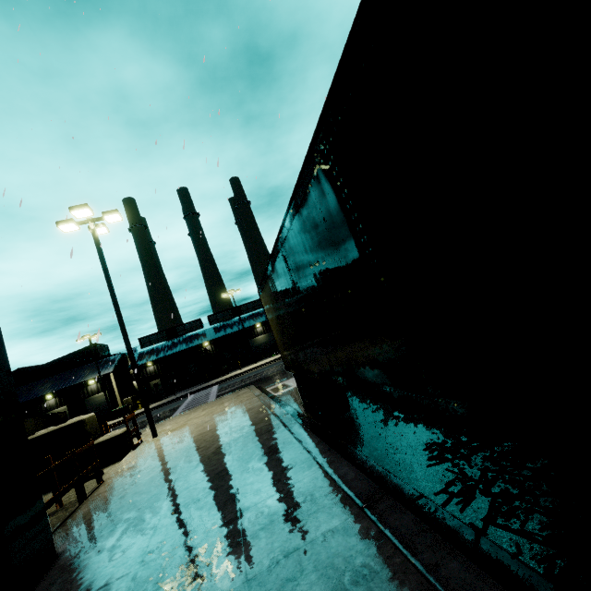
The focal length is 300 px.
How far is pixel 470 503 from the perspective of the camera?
3.00 meters

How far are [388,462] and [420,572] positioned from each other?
2231 mm

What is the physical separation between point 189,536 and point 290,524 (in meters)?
1.53

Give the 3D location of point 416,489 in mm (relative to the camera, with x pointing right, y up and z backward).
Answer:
(1439, -2304, -3502)

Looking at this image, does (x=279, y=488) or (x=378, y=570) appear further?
(x=279, y=488)

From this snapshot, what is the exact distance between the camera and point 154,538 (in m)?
4.09

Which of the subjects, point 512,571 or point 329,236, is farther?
point 329,236

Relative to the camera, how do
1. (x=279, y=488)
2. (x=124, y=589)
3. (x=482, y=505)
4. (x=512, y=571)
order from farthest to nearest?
(x=279, y=488) → (x=124, y=589) → (x=482, y=505) → (x=512, y=571)

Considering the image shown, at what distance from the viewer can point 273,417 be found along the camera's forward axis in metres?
8.12

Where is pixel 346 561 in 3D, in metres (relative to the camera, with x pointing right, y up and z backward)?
(0.44, -2.27, -2.52)

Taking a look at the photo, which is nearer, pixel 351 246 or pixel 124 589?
pixel 351 246

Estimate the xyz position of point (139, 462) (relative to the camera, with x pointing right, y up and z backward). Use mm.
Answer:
(-4649, -4980, -8828)

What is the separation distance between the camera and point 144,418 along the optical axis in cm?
2427

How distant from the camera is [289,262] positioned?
211 inches

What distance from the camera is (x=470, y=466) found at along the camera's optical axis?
3.55m

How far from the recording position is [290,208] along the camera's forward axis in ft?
14.7

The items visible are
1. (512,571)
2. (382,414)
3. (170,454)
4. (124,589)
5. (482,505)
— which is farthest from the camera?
(170,454)

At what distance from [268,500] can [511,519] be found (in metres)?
2.75

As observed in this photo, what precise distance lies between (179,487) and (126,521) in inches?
36.6

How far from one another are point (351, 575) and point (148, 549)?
3.01 metres

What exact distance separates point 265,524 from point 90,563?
108 inches

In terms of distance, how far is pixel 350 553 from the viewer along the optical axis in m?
2.59

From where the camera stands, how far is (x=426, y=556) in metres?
2.27
